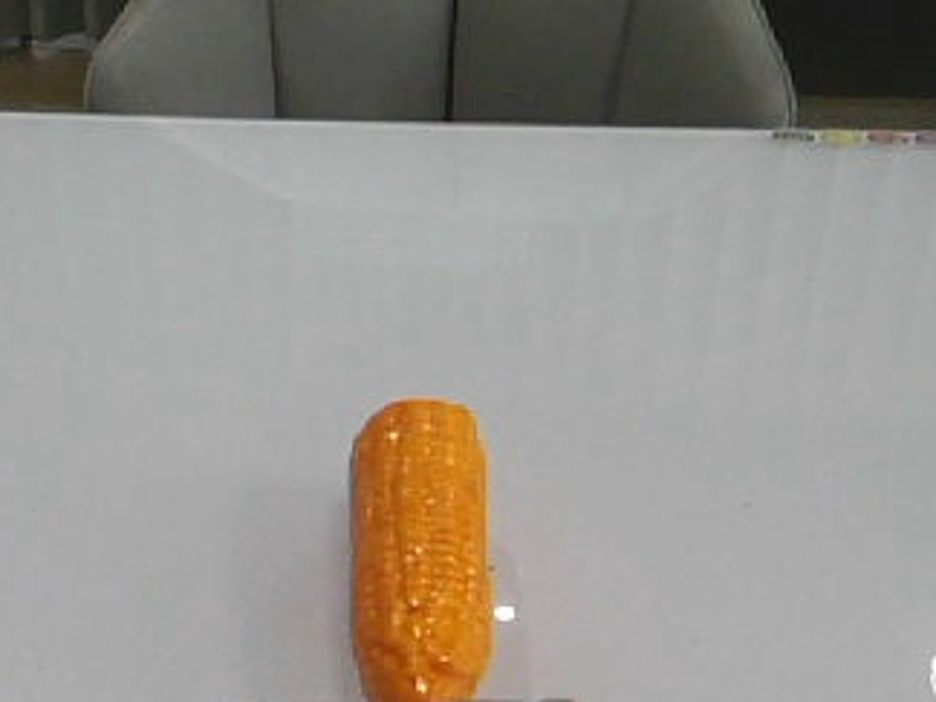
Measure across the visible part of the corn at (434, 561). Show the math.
True size ≈ 4.0 cm
Endpoints: (353, 561), (492, 561)
Size in the image = 492 - 353 = 139 px
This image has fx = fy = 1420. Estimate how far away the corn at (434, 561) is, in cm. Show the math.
Distance = focal length × true size / size in the image = 1420 × 4.0 / 139 = 40.9 cm
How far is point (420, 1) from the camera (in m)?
1.015
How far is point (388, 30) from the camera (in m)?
1.017
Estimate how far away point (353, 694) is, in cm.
40.1
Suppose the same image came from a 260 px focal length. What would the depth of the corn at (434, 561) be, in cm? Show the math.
Distance = focal length × true size / size in the image = 260 × 4.0 / 139 = 7.5 cm
